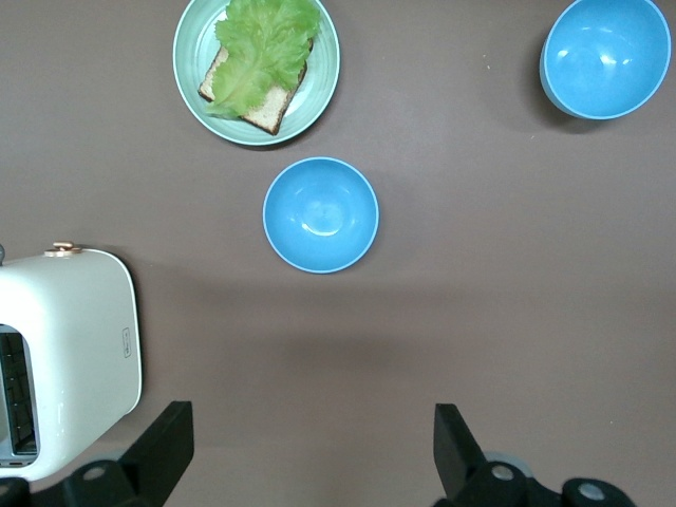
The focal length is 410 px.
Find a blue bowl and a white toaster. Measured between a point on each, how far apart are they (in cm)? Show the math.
Blue bowl: pixel (320, 206), depth ≈ 51.6 cm
White toaster: pixel (69, 322), depth ≈ 41.9 cm
Difference across the image ≈ 28.7 cm
Depth difference = 51.6 - 41.9 = 9.7 cm
Straight-line distance = √(difference across the image² + depth difference²) = √(28.7² + 9.7²) = 30.3 cm
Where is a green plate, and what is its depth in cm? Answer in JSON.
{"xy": [195, 44], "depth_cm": 49.5}
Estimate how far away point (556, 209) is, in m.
0.515
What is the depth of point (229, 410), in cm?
56.9
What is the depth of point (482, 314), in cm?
53.6
